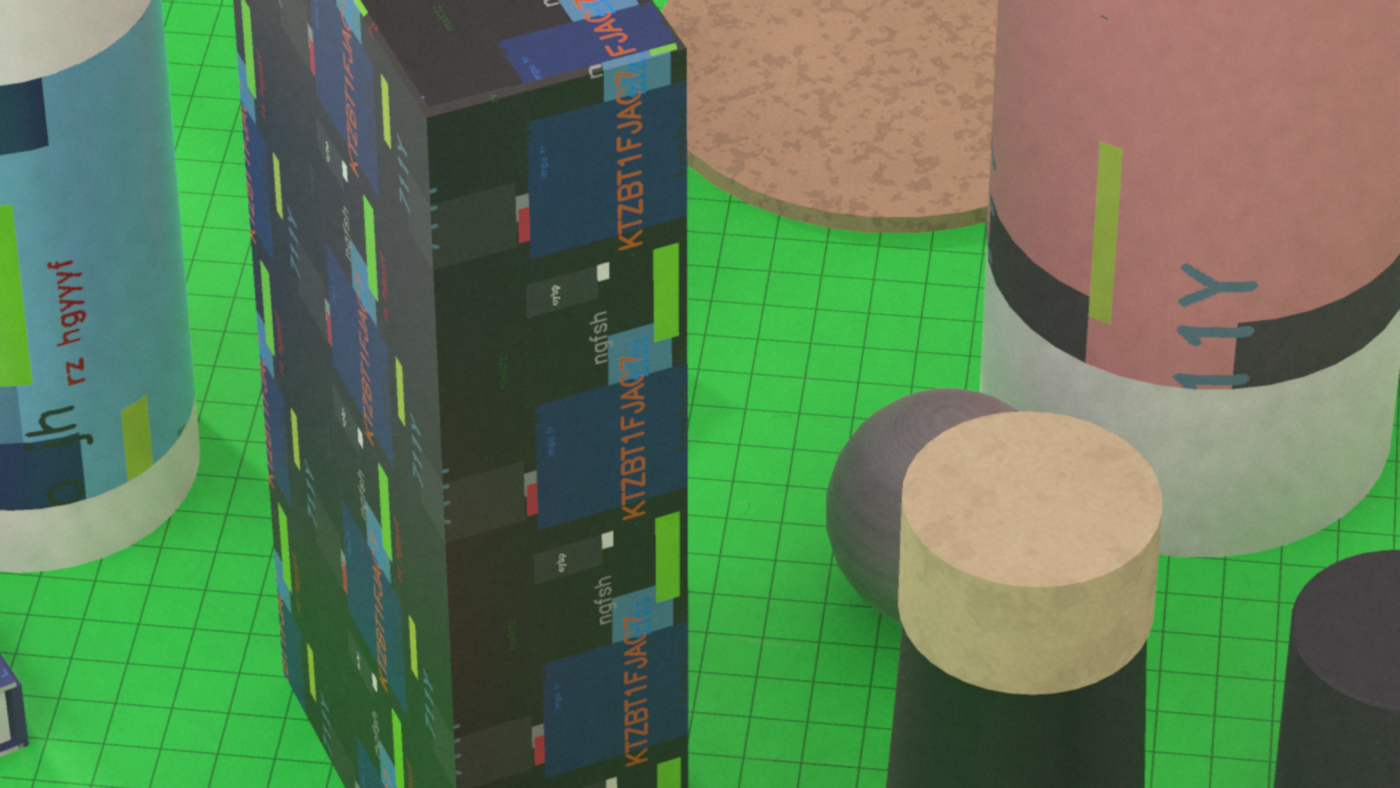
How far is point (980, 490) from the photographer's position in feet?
1.959

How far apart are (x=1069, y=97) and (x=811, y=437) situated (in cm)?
10.6

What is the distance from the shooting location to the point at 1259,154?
2.839 ft

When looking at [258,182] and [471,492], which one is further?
[258,182]

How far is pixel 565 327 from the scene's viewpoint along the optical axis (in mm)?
757

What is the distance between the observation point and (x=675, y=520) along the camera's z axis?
0.791 metres

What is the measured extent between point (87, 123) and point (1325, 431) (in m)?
0.225

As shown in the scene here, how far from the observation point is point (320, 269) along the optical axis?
0.800 meters

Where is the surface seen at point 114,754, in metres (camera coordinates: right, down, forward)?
(-0.101, 0.062, 0.889)

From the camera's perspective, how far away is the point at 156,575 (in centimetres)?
92.3

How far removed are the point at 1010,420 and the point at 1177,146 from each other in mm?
267

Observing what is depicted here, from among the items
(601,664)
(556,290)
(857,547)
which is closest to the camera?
(556,290)

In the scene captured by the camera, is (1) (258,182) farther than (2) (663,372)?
Yes

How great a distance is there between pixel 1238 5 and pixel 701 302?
0.548 feet

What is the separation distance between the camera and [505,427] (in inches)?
30.09

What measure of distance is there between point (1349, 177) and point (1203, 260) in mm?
28

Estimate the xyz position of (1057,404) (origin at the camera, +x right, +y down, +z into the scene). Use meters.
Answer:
(0.063, 0.002, 0.916)

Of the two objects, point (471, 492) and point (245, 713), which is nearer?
point (471, 492)

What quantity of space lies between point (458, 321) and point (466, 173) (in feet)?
0.088

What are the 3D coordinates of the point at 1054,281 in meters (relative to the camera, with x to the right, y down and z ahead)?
(0.062, -0.020, 0.899)

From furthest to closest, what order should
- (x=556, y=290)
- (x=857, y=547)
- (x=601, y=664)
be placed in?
(x=857, y=547) > (x=601, y=664) > (x=556, y=290)

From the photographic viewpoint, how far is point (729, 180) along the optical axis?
3.285 feet

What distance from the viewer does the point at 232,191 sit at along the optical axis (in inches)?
39.53
